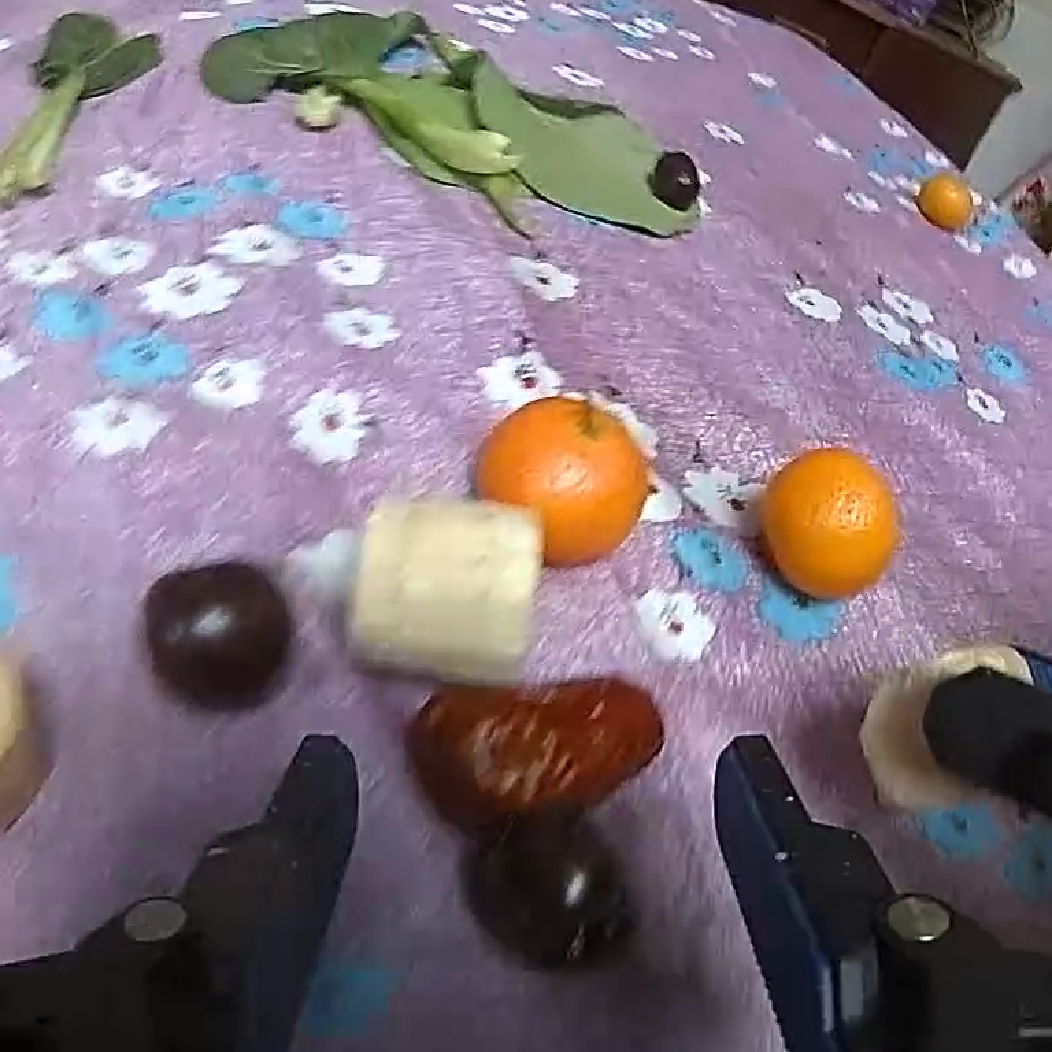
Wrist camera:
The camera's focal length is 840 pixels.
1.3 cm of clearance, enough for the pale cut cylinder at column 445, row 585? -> No
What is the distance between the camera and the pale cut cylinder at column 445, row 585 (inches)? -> 5.4 in
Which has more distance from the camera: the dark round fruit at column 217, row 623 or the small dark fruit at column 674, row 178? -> The small dark fruit
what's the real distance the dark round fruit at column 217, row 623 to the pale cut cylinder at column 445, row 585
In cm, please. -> 3.9 cm
